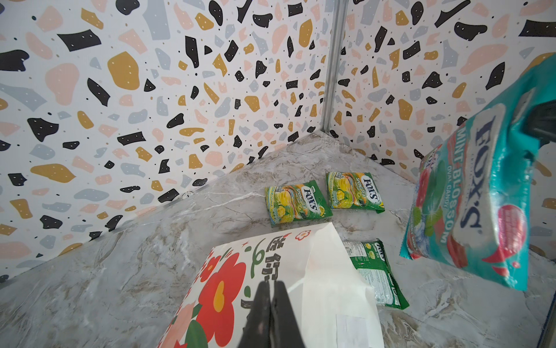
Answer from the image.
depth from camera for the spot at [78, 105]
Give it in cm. 38.7cm
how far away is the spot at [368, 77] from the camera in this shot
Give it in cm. 64.4cm
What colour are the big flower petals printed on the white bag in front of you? Red
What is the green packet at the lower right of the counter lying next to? It is lying next to the white bag with the red flower print.
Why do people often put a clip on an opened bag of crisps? A clip keeps air and moisture out so the crisps stay crunchy.
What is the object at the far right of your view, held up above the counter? A Fox's candy bag
